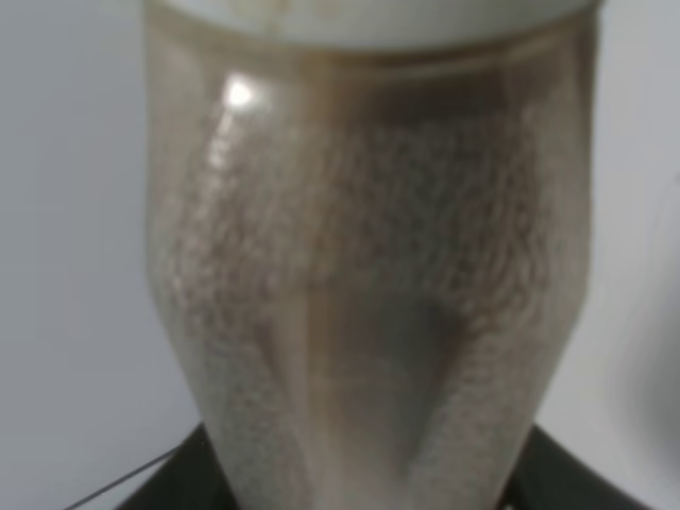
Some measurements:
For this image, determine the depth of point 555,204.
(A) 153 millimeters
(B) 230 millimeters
B
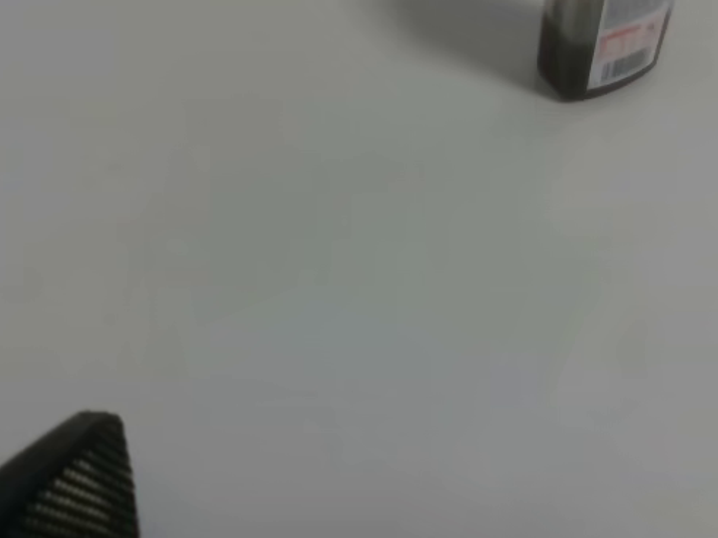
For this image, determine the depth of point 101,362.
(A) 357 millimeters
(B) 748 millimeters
A
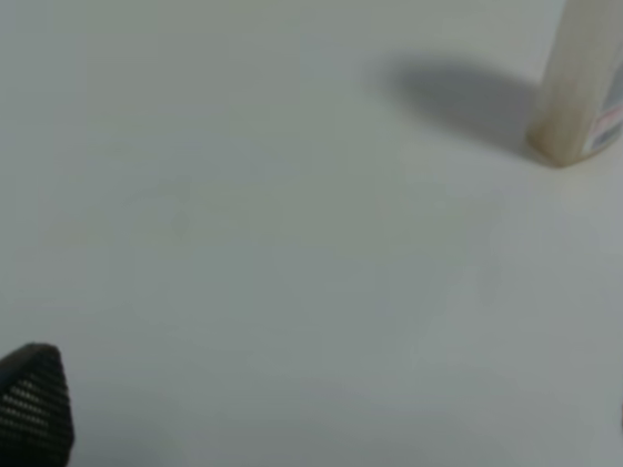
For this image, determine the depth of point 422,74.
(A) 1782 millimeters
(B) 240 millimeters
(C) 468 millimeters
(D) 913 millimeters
C
